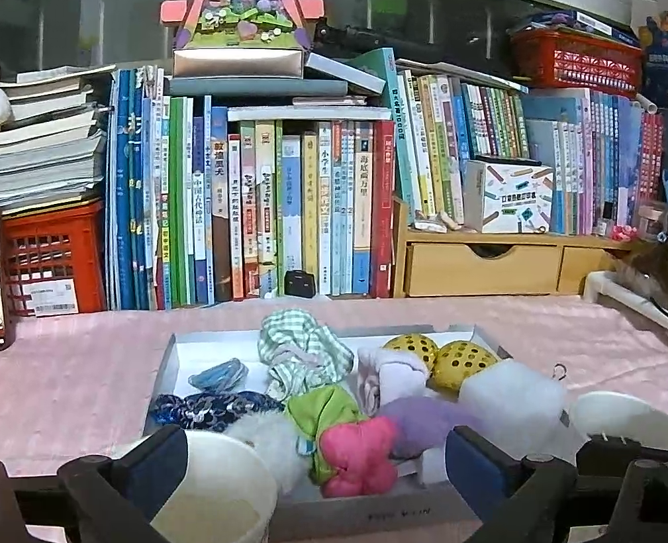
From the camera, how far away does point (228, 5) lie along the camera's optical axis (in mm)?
579

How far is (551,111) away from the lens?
0.677 metres

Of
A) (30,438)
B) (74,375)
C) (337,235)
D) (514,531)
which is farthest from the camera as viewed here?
(337,235)

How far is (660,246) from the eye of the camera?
0.546 m

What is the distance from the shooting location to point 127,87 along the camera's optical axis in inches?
19.23

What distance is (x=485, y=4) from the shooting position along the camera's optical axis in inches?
31.69

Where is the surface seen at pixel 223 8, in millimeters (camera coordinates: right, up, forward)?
(-142, 351, 577)

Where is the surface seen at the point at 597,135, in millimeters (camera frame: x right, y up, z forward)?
(402, 215, 661)

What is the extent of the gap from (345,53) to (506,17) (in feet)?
1.337

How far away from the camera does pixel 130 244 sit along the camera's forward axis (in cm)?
54.6

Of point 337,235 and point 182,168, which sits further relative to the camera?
point 337,235

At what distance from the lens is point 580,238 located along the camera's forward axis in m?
0.666

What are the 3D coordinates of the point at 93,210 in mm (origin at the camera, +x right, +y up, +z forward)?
(-261, 70, 492)

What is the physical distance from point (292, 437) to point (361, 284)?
406mm

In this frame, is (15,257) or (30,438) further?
(15,257)

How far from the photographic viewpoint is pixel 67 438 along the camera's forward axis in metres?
0.313

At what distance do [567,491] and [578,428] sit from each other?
6.27 inches

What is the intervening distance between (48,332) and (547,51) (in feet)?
2.539

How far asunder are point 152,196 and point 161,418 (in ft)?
1.043

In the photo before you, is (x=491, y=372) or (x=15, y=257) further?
(x=15, y=257)

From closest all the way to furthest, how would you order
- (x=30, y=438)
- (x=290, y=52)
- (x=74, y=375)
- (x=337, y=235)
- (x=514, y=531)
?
(x=514, y=531) < (x=30, y=438) < (x=74, y=375) < (x=290, y=52) < (x=337, y=235)

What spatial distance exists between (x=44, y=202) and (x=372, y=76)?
16.15 inches

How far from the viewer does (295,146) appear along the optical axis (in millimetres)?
605
